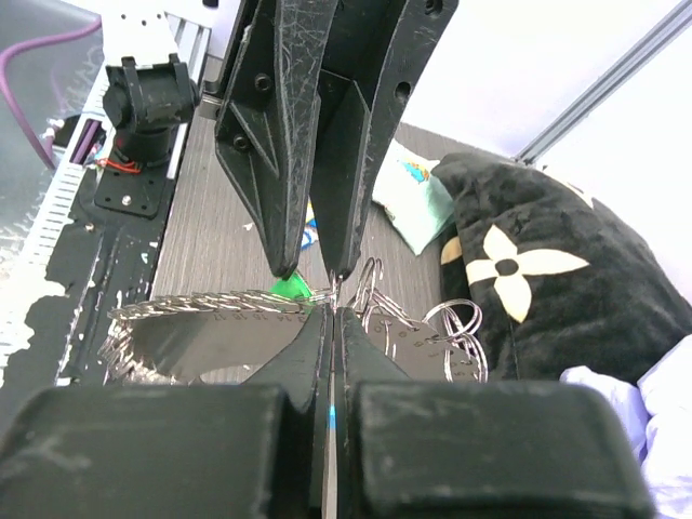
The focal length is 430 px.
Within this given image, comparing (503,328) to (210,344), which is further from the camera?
(503,328)

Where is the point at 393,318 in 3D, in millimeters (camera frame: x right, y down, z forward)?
(19, 19, 153)

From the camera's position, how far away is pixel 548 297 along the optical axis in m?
0.480

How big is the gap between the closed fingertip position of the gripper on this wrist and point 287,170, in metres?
0.055

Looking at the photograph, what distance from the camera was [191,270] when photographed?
509 mm

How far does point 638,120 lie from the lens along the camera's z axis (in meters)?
0.757

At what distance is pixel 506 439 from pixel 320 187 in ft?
0.554

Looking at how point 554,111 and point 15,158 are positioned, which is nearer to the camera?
point 15,158

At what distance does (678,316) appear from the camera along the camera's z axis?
47.1 cm

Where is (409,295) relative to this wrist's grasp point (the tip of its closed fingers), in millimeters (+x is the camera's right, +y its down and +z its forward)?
(103, 28, 474)

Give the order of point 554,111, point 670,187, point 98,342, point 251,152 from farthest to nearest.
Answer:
point 554,111
point 670,187
point 98,342
point 251,152

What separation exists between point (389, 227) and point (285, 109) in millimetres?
533

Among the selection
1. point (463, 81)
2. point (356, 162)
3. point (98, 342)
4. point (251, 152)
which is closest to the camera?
point (356, 162)

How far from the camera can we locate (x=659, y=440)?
314 millimetres

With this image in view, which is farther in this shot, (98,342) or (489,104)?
(489,104)

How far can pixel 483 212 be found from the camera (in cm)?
58.6

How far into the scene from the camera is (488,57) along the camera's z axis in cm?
77.7

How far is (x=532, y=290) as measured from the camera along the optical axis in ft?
1.619

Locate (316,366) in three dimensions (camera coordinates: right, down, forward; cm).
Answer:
(-0.5, 2.2, 9.1)

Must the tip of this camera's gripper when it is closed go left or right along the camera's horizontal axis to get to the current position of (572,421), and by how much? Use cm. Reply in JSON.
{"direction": "right", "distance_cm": 2.0}

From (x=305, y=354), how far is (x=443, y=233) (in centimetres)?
62.6

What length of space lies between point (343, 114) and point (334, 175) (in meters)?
0.027

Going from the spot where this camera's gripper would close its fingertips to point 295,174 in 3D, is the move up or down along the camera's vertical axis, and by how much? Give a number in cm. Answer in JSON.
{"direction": "up", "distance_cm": 5.0}

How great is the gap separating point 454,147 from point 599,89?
29.7 centimetres

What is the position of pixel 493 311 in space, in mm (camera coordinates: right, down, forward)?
(181, 56, 500)

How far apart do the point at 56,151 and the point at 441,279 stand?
55.0 cm

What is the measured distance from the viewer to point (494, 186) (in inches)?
23.09
